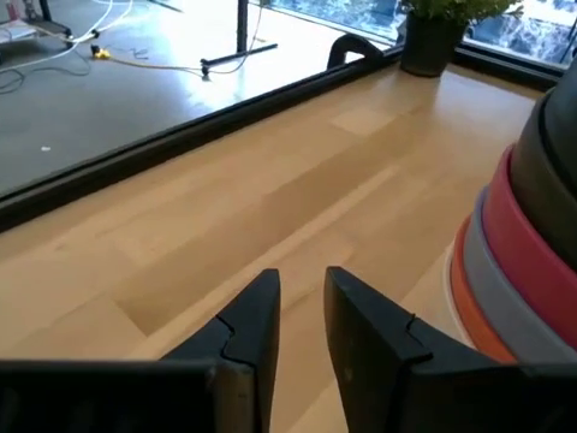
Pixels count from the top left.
Which has more distance from the camera: the spot at pixel <313, 63> or the spot at pixel <55, 270>?
The spot at pixel <313, 63>.
Which has more distance from the camera: the spot at pixel <438, 71> or the spot at pixel <357, 282>?
The spot at pixel <438, 71>.
Which has more distance from the camera: the spot at pixel <60, 27> or the spot at pixel <289, 260>?
The spot at pixel <60, 27>.
Tell me how far into the scene the spot at pixel <141, 47> sits, measured from the camera. Use metres.
3.038 m.
